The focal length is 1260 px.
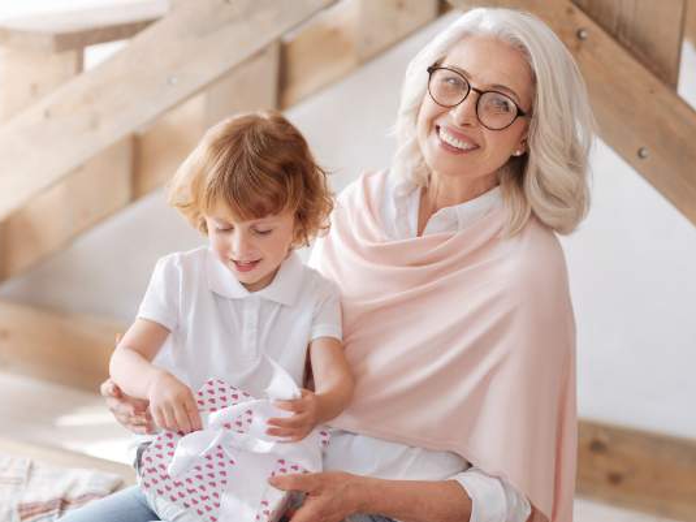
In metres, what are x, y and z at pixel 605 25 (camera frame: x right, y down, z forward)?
(0.56, -0.51, 2.76)

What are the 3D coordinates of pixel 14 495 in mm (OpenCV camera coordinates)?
(-656, 461, 2481)

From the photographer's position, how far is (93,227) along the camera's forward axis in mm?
4060

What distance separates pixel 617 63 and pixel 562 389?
2.98ft

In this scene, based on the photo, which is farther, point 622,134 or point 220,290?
point 622,134

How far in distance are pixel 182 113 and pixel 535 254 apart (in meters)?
2.09

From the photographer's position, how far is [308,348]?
2.08 m

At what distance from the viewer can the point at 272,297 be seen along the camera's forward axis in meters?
2.03

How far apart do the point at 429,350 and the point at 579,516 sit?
56.0 inches

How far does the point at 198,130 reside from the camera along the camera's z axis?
12.8 feet

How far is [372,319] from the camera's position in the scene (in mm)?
2180

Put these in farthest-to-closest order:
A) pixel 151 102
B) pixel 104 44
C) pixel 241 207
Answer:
pixel 104 44 > pixel 151 102 > pixel 241 207

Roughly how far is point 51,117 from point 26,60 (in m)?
0.26

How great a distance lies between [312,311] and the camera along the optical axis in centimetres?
206

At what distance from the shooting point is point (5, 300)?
14.2 feet

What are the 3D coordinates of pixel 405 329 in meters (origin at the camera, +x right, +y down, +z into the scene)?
(0.10, 0.12, 2.16)

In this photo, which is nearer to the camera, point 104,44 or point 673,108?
point 673,108

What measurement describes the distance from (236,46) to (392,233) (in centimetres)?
107

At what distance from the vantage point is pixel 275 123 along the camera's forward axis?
6.56 ft

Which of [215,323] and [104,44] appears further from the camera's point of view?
[104,44]

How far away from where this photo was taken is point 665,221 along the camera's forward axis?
3509mm

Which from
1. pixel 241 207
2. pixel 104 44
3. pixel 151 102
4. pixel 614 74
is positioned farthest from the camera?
pixel 104 44

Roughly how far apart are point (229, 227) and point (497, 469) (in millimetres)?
584
